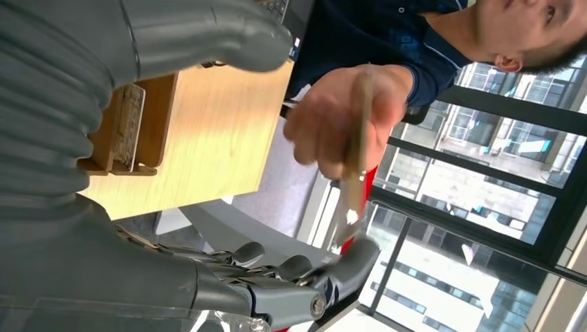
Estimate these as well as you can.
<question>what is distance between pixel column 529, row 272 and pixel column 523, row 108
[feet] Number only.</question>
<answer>5.2</answer>
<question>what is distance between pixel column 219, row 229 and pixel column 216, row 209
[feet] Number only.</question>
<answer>0.4</answer>
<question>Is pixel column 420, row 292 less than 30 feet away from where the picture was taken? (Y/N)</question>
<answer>Y</answer>
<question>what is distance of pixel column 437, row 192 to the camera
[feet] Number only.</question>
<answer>10.6</answer>
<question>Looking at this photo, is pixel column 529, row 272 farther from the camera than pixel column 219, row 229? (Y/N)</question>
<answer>Y</answer>
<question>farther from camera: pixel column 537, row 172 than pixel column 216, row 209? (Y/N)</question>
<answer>Y</answer>
